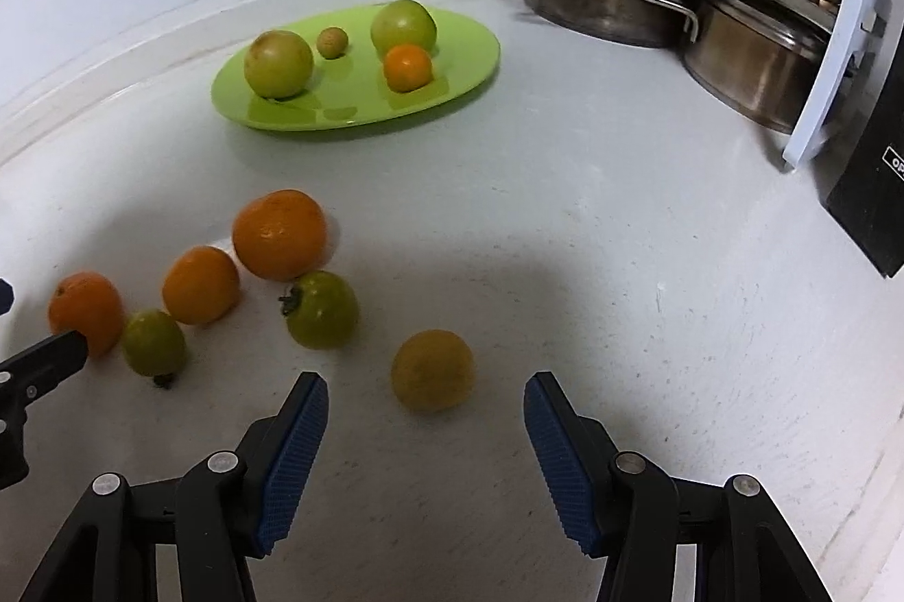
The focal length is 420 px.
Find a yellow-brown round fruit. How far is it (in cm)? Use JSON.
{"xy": [433, 374], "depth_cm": 12.8}
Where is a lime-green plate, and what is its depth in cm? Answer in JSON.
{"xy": [345, 92], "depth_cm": 27.1}
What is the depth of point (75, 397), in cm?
14.1
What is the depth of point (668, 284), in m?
0.17
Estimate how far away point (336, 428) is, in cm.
13.9
